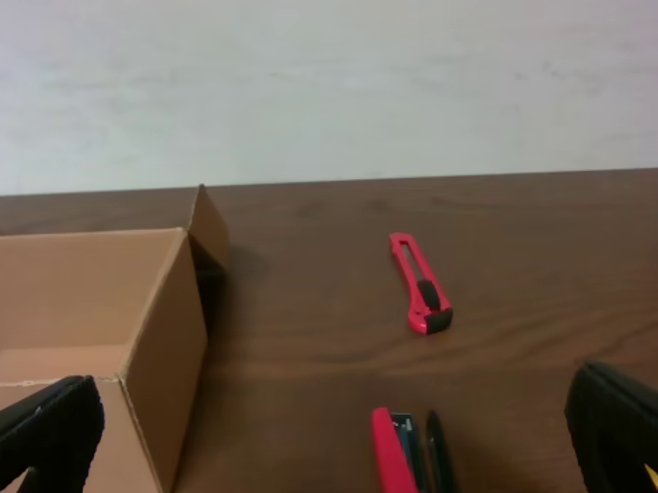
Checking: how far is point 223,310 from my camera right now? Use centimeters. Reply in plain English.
From the lens, point 223,310 is about 39.0 centimeters away.
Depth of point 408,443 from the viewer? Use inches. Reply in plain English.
The depth of point 408,443 is 10.5 inches.
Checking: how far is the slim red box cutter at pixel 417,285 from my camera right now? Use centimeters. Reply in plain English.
Looking through the camera, the slim red box cutter at pixel 417,285 is about 39.9 centimeters away.
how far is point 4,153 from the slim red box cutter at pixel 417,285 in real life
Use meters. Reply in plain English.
The estimated distance from point 4,153 to the slim red box cutter at pixel 417,285 is 0.547 meters.
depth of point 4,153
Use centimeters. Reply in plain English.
The estimated depth of point 4,153 from the camera is 57.1 centimeters.
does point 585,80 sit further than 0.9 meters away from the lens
Nope
